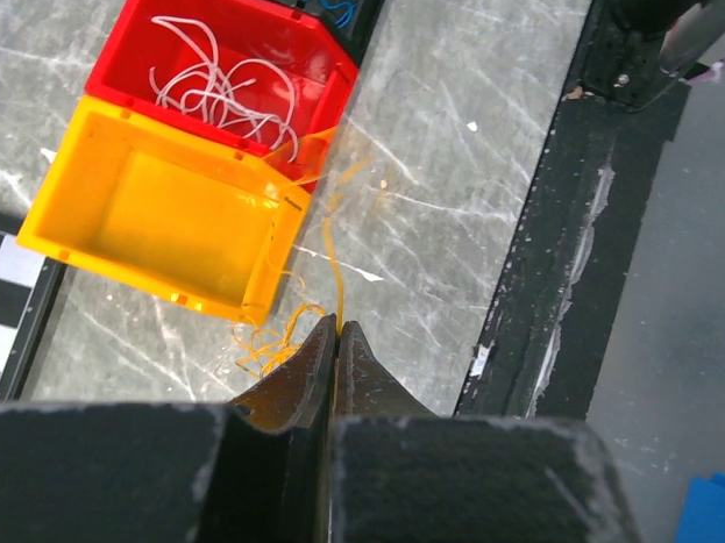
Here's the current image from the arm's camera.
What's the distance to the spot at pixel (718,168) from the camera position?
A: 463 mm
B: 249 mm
A

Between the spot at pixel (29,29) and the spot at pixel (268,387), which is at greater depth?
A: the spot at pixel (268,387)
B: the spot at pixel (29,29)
B

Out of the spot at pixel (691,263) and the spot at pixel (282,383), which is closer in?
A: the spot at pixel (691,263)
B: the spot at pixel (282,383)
B

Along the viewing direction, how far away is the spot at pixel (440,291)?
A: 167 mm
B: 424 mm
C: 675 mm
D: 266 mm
B

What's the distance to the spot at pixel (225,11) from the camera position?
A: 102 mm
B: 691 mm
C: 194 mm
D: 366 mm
D

